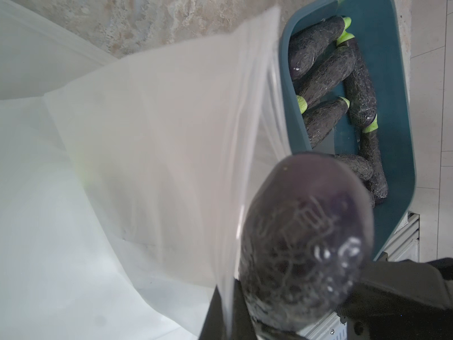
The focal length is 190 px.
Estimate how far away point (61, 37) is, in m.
0.154
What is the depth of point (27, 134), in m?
0.149
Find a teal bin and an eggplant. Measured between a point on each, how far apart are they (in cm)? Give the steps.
Teal bin: at (374, 26), depth ≈ 29.5 cm
Eggplant: at (322, 117), depth ≈ 29.3 cm
Gap in the image plane ≈ 15.7 cm
Depth gap = 29.5 - 29.3 = 0.2 cm
Distance = √(gap in the image plane² + depth gap²) = √(15.7² + 0.2²) = 15.7 cm
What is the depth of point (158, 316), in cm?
21.1
